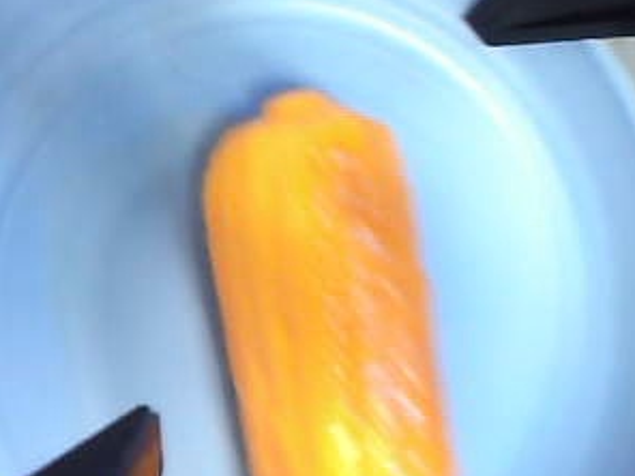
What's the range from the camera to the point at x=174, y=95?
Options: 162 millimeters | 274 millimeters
274 millimeters
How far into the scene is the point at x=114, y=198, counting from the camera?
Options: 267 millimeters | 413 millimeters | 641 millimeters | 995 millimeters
267 millimeters
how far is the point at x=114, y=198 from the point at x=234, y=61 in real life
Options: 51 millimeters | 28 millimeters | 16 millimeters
51 millimeters
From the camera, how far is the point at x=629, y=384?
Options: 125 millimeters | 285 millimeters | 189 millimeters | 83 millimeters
285 millimeters
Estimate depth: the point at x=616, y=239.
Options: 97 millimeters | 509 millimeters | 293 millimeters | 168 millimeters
293 millimeters
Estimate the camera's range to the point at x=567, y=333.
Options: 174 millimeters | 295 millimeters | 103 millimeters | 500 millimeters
295 millimeters
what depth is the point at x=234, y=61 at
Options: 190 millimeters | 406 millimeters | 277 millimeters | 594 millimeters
277 millimeters
